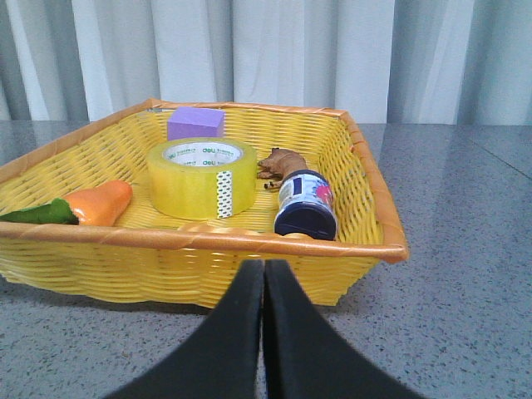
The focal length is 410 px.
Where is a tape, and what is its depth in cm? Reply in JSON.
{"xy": [202, 178], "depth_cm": 36.7}
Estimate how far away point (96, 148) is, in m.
0.421
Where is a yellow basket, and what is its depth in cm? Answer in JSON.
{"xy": [141, 259], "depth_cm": 23.2}
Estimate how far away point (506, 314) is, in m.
0.280
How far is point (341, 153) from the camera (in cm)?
45.2
